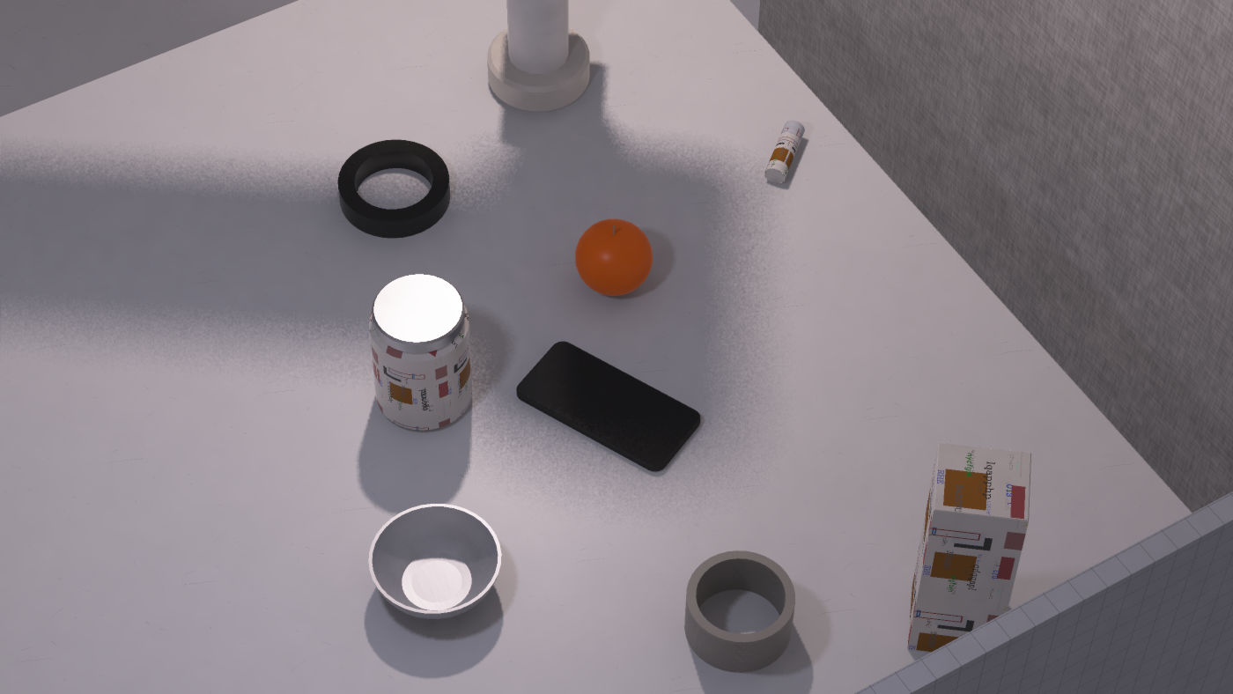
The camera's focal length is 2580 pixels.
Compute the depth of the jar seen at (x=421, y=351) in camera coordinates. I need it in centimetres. 225cm
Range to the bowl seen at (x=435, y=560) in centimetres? 225cm
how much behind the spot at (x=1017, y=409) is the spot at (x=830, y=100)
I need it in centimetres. 71cm
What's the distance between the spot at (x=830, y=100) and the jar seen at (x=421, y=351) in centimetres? 98cm
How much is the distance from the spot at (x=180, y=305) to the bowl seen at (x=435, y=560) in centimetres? 38cm
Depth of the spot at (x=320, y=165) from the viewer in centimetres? 255cm
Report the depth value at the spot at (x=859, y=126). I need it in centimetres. 304cm
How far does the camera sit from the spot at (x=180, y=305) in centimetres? 243cm
